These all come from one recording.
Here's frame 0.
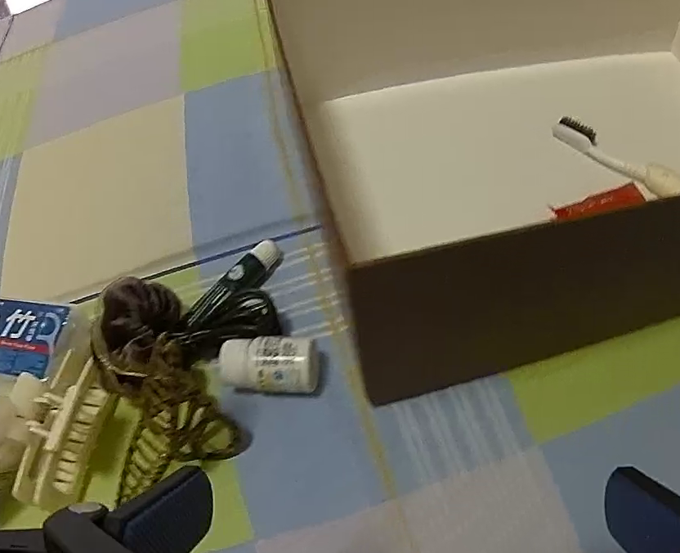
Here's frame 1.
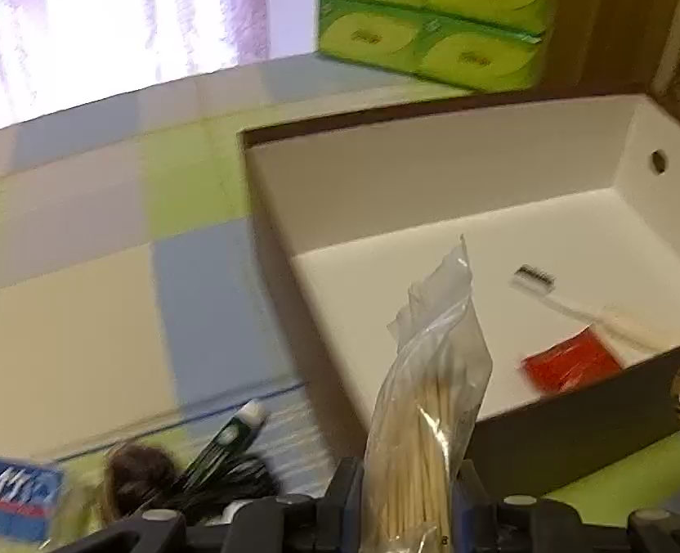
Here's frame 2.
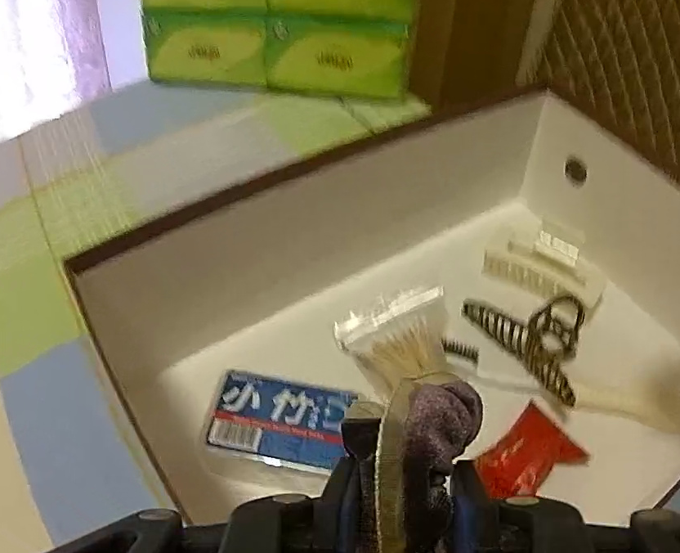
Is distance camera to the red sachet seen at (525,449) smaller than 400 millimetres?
yes
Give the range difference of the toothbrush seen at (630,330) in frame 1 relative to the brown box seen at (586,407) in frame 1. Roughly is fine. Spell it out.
one hundred forty-eight millimetres
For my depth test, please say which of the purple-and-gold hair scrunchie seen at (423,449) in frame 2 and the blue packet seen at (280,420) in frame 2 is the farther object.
the blue packet
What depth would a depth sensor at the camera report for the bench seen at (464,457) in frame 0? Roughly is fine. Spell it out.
two hundred eighty-three millimetres
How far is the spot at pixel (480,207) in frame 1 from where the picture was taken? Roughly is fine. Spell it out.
four hundred ninety-six millimetres
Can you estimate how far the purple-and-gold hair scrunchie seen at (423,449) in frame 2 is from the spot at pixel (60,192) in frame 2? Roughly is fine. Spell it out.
four hundred forty-nine millimetres
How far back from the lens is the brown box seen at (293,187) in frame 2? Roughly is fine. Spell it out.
three hundred thirty-two millimetres
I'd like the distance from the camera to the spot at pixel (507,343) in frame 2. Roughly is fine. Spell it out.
three hundred seventy-seven millimetres
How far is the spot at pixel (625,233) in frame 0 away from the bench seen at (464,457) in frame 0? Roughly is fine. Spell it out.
one hundred thirty-three millimetres
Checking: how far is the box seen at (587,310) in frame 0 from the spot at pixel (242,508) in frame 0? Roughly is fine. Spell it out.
one hundred ninety-two millimetres
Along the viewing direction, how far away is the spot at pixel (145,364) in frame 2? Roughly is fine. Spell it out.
three hundred fifty-one millimetres
